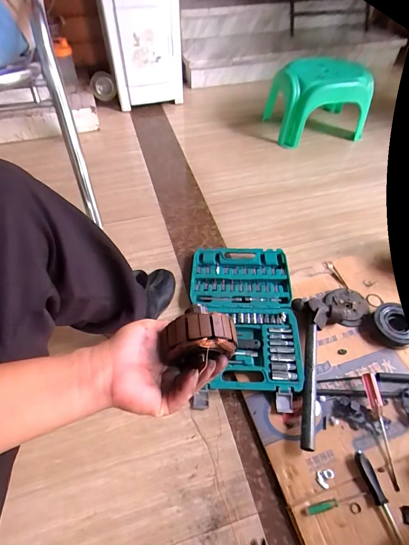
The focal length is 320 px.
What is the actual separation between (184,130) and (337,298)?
1.046 meters

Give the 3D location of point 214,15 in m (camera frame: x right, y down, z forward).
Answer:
(0.061, -1.569, 1.969)

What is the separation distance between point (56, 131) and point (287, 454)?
4.436 ft

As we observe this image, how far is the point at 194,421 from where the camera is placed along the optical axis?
0.651 meters

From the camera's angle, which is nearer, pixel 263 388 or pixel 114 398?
pixel 114 398

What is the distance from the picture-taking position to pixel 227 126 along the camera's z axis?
145.3cm

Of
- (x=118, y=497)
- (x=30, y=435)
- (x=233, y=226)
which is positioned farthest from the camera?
(x=233, y=226)

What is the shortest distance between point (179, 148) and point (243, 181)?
0.308m

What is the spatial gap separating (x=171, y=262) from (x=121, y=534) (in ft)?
1.994

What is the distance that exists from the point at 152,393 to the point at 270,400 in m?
0.427

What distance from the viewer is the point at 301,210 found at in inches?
43.14

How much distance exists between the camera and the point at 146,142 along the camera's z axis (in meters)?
1.293

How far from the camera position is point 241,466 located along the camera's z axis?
0.606 m

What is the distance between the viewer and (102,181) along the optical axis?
3.795ft

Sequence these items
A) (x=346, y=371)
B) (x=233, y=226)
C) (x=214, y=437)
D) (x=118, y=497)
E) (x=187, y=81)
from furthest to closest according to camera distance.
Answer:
(x=187, y=81) > (x=233, y=226) > (x=346, y=371) > (x=214, y=437) > (x=118, y=497)

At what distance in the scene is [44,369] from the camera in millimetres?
295

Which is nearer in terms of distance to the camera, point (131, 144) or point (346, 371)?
point (346, 371)

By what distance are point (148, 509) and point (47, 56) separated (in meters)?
0.921

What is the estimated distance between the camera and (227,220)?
104.6 centimetres

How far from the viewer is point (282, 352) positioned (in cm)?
70.7

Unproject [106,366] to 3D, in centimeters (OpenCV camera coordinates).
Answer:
(-9.1, 8.8, 30.0)

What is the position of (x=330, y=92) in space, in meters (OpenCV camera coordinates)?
(0.470, -0.672, 1.208)
